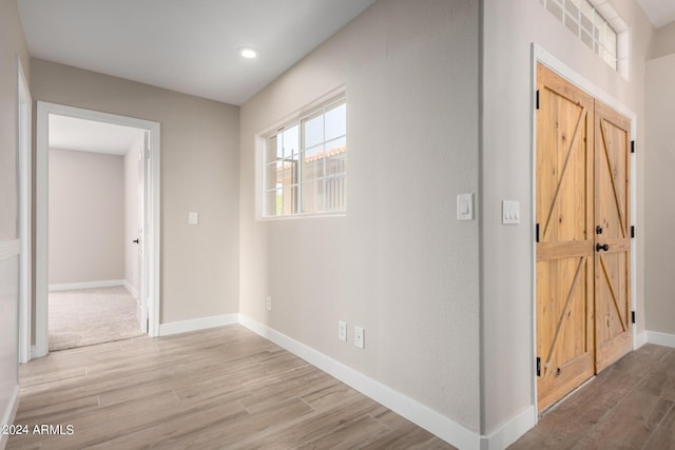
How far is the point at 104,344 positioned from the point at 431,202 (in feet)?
10.8

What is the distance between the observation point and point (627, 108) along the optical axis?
2855 millimetres

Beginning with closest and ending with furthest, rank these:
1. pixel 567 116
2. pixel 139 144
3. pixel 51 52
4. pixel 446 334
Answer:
pixel 446 334 < pixel 567 116 < pixel 51 52 < pixel 139 144

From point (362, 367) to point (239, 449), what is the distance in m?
0.89

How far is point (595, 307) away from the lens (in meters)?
2.45

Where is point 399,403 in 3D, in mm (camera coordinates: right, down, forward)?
(357, 1031, 2000)

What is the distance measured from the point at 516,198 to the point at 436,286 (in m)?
0.61

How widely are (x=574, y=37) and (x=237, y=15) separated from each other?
86.4 inches

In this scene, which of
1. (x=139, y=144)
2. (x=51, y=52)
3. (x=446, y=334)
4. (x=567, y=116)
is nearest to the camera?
(x=446, y=334)

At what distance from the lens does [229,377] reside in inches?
99.0

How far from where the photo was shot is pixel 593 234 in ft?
7.99

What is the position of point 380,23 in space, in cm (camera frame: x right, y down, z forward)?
(27, -127, 218)

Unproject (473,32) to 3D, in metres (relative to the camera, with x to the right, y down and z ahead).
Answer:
(0.64, -0.90, 1.62)

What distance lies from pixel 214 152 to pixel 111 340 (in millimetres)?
2143

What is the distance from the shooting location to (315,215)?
275cm

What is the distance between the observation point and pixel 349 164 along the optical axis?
241 cm

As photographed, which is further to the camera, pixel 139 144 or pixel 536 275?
pixel 139 144

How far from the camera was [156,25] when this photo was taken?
8.02ft

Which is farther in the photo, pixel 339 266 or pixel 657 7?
pixel 657 7

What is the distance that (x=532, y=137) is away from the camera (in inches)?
73.4

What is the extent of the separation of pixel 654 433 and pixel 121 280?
7527mm

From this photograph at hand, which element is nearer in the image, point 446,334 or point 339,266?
point 446,334

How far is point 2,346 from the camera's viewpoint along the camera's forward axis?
5.74 ft
